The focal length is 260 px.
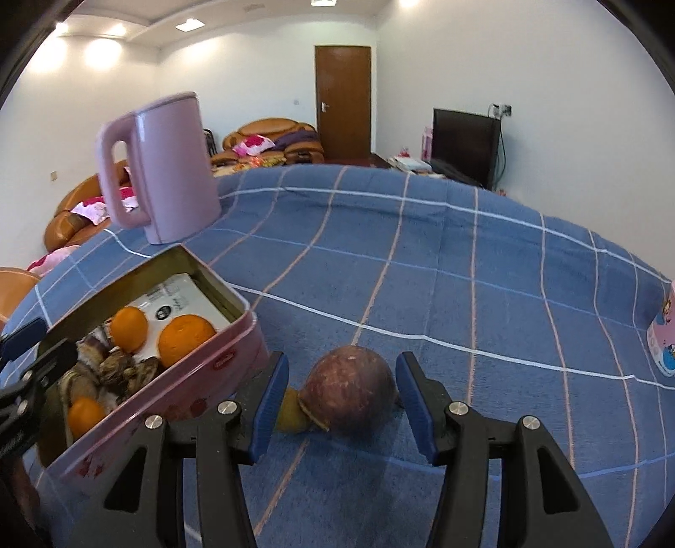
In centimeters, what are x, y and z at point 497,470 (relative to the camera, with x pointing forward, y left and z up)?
(10.1, -9.1, -10.4)

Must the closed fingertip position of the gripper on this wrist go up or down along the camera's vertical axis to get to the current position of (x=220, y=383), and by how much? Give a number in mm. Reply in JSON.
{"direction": "down", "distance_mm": 20}

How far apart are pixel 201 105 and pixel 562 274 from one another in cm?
459.3

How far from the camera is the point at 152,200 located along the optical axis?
0.274 m

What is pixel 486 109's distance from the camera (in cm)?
116.9

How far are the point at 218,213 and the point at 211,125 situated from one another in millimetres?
4099

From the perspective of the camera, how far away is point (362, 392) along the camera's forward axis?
0.109 m

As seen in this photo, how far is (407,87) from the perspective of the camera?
7.108 feet

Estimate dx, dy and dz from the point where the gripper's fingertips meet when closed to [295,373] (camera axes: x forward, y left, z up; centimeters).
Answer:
(3.3, 3.0, -1.8)

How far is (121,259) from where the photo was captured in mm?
288

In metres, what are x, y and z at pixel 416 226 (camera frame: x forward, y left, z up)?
(0.274, -0.085, 0.071)

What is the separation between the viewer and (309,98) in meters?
3.126

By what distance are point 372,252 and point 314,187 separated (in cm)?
12.9

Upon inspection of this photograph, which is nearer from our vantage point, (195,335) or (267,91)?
(195,335)

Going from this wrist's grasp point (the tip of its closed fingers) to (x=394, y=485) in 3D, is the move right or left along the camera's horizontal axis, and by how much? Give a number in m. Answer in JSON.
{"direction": "right", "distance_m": 0.027}

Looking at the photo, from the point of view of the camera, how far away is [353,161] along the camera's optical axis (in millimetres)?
3721

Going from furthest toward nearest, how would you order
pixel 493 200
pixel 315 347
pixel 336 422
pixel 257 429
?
pixel 493 200 → pixel 315 347 → pixel 336 422 → pixel 257 429

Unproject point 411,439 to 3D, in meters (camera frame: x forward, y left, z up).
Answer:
(0.125, -0.040, -0.084)

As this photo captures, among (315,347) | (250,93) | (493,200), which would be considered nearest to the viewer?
(315,347)

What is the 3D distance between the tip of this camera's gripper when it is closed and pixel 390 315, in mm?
83

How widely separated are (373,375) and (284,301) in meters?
0.122

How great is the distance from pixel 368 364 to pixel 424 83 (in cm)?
276.2

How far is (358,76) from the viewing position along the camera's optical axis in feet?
9.821

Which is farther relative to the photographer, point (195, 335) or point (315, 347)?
point (315, 347)

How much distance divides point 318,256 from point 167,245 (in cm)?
23.8

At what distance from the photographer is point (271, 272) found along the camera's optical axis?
0.816ft

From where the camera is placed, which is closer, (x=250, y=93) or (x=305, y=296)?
(x=305, y=296)
